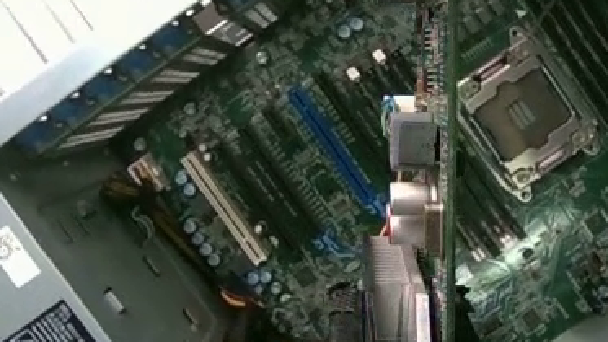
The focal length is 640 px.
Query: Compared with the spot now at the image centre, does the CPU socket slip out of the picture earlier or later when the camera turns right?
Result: later
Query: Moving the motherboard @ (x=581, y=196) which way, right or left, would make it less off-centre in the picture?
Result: left
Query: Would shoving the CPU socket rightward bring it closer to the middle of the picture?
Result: no
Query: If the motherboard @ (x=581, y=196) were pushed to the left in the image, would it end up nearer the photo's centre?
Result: yes
